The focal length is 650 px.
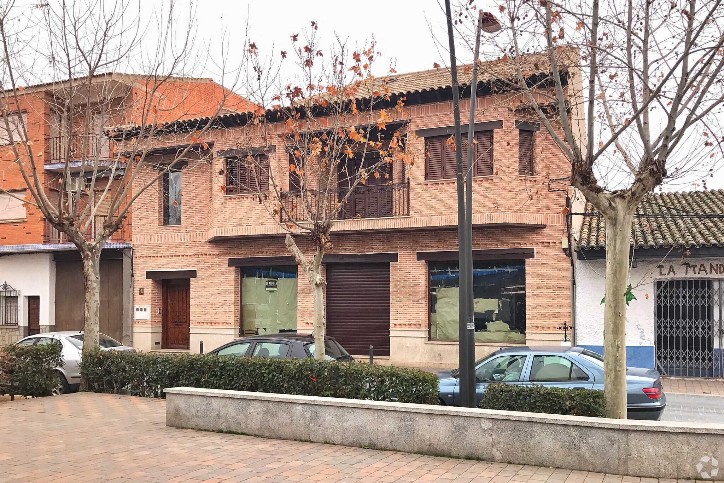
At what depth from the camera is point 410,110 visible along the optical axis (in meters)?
18.3

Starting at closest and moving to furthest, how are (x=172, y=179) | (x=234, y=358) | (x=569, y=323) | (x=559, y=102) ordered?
(x=559, y=102) < (x=234, y=358) < (x=569, y=323) < (x=172, y=179)

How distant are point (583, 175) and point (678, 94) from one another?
1323 millimetres

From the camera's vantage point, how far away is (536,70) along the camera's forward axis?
28.3 feet

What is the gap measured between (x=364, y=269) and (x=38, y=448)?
12.3 m

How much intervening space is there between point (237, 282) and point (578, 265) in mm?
10584

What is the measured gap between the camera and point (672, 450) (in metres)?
6.46

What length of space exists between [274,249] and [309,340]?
8830 millimetres

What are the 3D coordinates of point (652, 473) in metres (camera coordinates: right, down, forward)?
(2.91, 2.32, 6.53)

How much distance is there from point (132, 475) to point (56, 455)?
4.62 feet

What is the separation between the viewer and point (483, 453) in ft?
23.8

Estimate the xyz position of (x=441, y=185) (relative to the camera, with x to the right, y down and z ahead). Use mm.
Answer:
(2160, -1504, 17656)

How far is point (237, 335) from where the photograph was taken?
2094 cm

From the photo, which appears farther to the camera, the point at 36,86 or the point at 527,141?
the point at 527,141

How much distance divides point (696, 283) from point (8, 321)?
24087mm

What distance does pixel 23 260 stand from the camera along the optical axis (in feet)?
83.1

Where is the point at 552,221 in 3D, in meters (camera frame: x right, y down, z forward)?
(4.96, -0.51, 16.94)

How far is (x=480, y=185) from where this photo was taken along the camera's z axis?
672 inches

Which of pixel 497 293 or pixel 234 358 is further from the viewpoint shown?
pixel 497 293

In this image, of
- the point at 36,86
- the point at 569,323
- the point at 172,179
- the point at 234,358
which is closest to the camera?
the point at 234,358

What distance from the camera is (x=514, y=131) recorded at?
16.8m

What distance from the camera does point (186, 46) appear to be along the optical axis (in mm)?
12750
